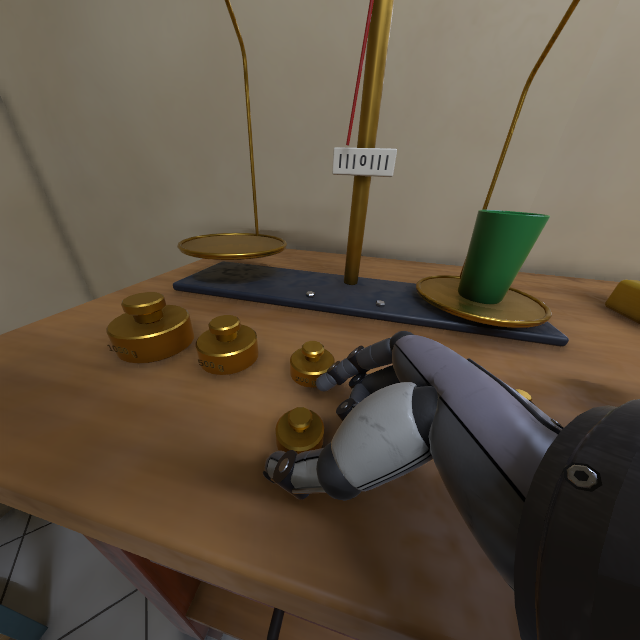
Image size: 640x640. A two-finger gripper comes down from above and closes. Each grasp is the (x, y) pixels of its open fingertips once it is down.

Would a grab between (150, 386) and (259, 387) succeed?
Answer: No

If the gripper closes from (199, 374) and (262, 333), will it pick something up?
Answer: Yes

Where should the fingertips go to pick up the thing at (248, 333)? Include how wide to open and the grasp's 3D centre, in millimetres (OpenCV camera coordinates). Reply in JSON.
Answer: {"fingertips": [[184, 359], [268, 343]], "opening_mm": 76, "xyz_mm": [-88, 30, 229]}

